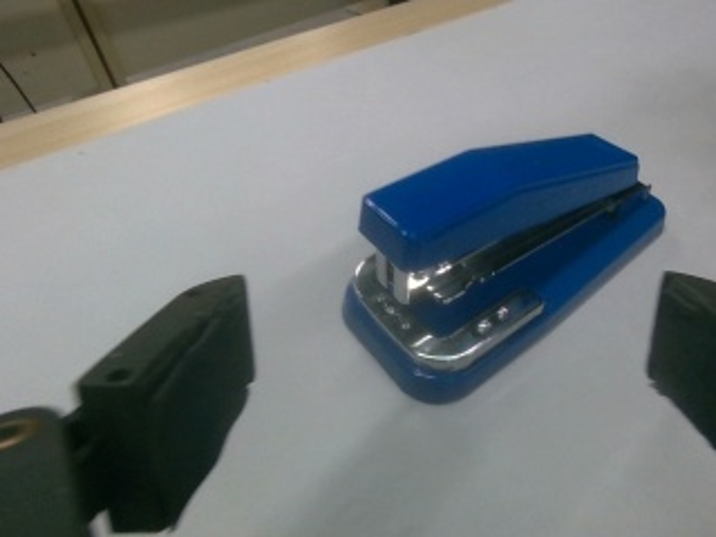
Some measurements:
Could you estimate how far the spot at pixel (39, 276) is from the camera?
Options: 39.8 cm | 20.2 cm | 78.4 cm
20.2 cm
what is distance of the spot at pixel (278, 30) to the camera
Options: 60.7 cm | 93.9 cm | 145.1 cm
145.1 cm
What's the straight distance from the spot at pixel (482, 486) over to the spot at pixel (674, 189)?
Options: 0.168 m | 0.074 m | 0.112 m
0.168 m
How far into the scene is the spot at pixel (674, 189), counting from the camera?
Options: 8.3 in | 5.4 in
8.3 in
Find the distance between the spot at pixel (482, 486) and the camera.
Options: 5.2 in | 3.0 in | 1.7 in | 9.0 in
5.2 in
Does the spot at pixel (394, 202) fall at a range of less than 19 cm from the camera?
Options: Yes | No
Yes
